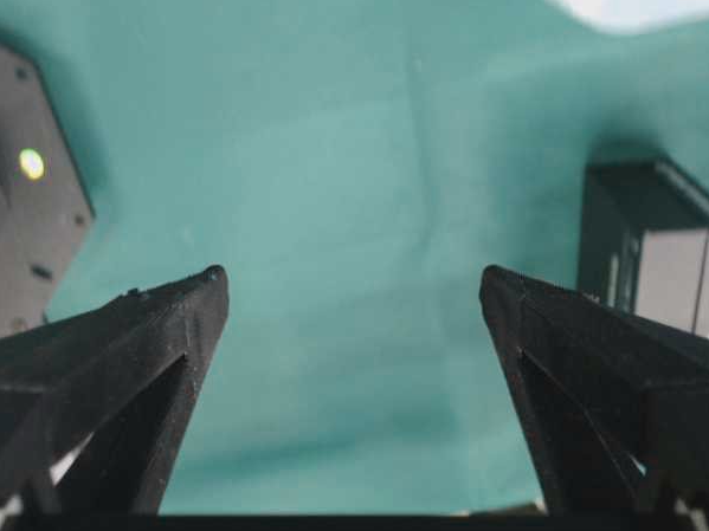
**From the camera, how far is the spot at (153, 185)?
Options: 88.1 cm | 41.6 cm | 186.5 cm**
41.6 cm

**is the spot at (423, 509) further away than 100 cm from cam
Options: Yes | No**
No

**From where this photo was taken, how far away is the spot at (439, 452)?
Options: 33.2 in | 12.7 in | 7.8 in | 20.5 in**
20.5 in

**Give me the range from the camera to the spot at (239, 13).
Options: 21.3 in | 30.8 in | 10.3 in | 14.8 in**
14.8 in

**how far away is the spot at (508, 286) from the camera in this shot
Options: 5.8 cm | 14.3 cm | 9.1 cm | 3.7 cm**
14.3 cm

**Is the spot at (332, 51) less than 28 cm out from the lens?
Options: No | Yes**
No

